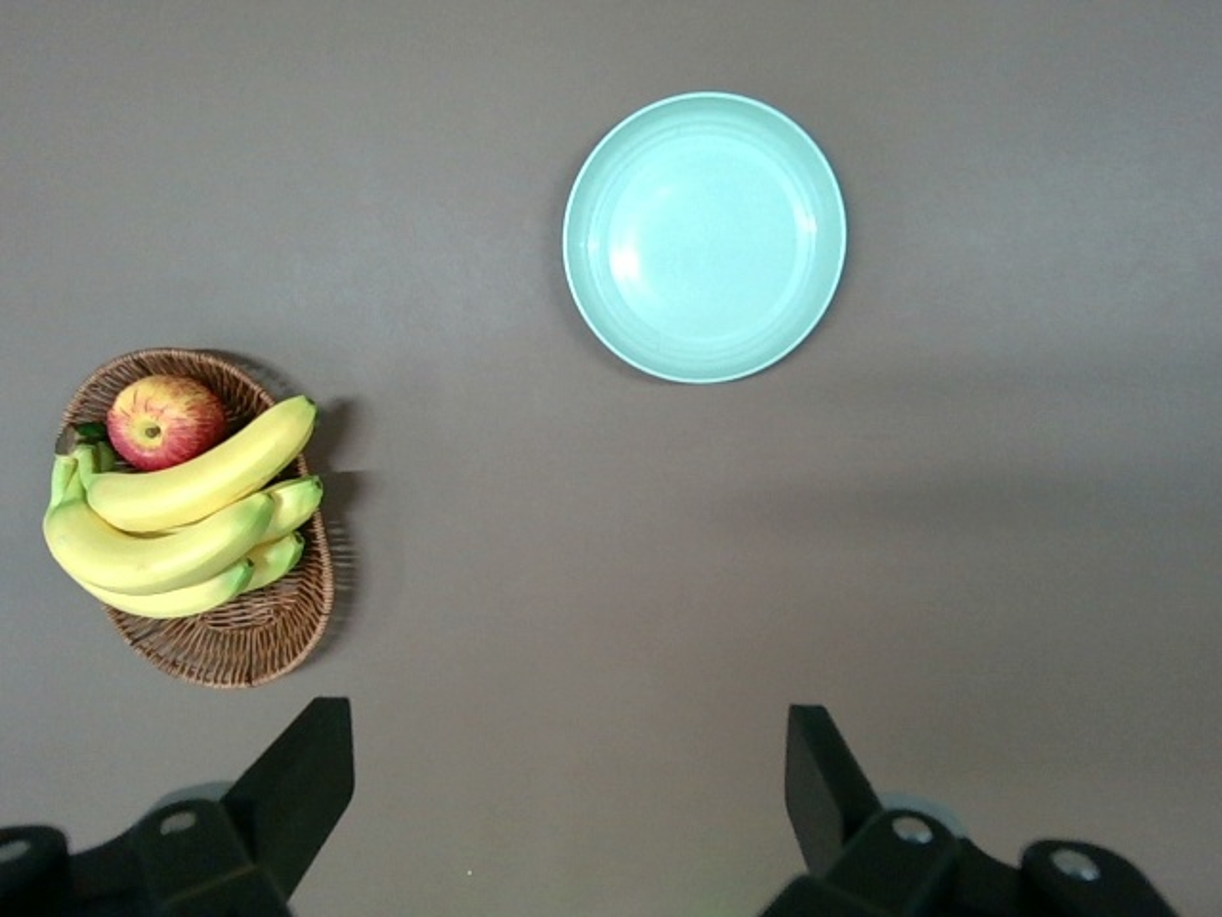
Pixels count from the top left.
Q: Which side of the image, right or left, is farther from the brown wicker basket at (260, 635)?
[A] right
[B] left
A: A
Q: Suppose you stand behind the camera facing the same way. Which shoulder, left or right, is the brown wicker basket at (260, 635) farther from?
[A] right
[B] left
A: A
